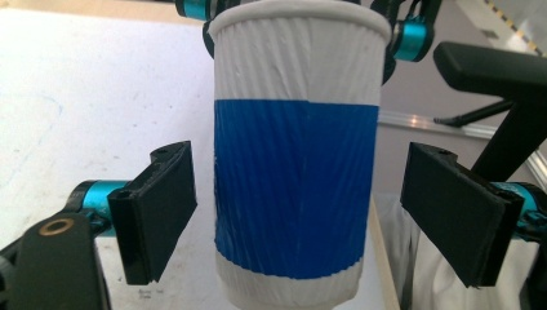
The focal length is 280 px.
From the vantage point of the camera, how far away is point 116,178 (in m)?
0.240

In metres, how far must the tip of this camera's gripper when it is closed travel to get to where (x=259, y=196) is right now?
0.031

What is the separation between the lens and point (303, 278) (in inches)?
3.49

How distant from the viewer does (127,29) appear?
1.332 ft

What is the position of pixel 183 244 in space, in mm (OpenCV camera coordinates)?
(-67, 67, 207)

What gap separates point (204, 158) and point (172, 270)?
0.103 metres

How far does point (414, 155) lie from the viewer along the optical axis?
0.097 meters

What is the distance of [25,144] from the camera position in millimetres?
256

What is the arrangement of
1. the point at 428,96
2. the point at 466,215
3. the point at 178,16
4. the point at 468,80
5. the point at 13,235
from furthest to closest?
the point at 428,96
the point at 178,16
the point at 468,80
the point at 13,235
the point at 466,215

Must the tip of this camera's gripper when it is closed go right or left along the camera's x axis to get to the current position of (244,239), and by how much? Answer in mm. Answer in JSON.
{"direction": "left", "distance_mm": 19}

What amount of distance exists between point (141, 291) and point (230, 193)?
0.464 ft

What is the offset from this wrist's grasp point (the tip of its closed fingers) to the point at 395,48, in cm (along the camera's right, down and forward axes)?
(4.2, -5.2, 0.5)

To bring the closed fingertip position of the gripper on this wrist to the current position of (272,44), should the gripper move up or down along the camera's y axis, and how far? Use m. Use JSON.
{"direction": "up", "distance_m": 0.038}

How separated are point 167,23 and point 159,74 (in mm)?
134

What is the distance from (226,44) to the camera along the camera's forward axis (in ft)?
0.283

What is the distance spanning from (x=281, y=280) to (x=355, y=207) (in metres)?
0.033

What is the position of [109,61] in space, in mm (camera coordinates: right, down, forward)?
(-207, -117, 350)

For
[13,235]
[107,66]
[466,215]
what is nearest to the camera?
[466,215]

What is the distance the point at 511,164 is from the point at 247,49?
0.486m

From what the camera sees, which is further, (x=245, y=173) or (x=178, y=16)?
(x=178, y=16)

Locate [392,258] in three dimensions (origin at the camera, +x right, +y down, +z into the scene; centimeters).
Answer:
(12.8, 11.2, 30.0)

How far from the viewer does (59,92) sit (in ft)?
1.004

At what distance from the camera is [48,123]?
0.275 metres

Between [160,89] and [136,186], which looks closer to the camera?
[136,186]

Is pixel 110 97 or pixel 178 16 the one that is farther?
pixel 178 16

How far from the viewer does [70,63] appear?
34.1 cm

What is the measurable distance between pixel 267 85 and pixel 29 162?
270 mm
